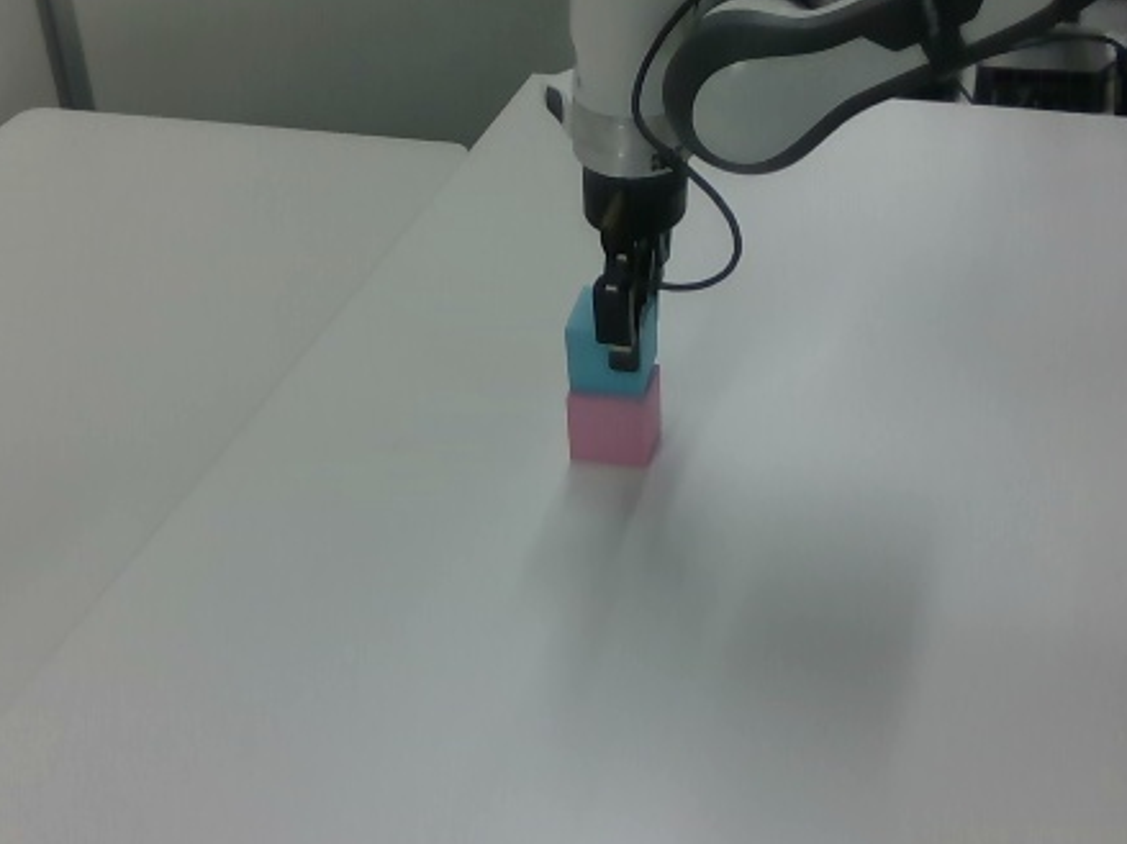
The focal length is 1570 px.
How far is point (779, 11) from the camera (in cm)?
92.0
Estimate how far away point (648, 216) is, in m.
1.10
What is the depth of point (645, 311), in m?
1.24
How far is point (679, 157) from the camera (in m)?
1.07
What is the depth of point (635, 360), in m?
1.19
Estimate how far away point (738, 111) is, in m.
0.92
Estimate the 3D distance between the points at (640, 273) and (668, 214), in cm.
5.5
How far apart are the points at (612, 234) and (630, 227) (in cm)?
1.6
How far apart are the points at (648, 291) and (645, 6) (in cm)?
23.1
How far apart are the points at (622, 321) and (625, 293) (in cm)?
2.8
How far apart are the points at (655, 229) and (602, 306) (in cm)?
6.6
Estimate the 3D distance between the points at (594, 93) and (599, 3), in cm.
6.7
